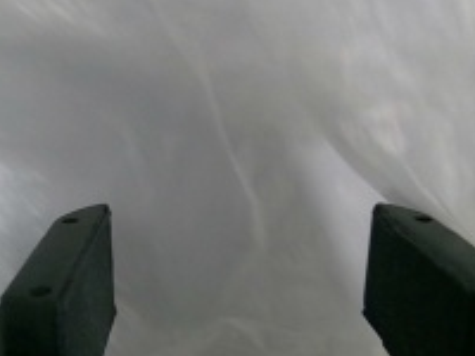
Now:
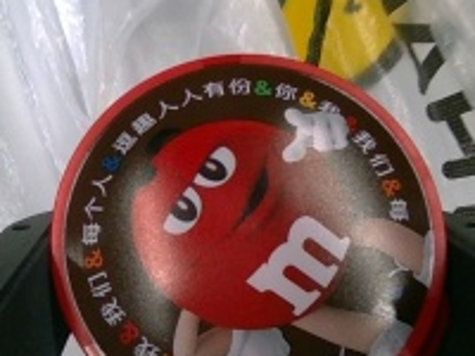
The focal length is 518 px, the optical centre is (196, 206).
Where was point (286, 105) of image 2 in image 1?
out of view
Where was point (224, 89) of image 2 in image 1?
moved
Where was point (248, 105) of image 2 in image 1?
moved
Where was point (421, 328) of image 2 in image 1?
on the gripper
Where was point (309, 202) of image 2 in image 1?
out of view
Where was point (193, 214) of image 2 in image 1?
out of view
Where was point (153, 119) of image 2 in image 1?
moved
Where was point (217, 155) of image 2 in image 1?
out of view
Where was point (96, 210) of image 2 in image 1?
moved
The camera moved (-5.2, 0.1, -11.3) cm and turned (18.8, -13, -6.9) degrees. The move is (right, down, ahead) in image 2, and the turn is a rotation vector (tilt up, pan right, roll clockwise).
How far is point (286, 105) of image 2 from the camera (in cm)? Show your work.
Same point in image 1: out of view, so can't triangulate
Estimated depth: about 8.6 cm
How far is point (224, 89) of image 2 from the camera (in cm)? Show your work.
Same point in image 1: it moved, so can't triangulate
Estimated depth: about 8.7 cm
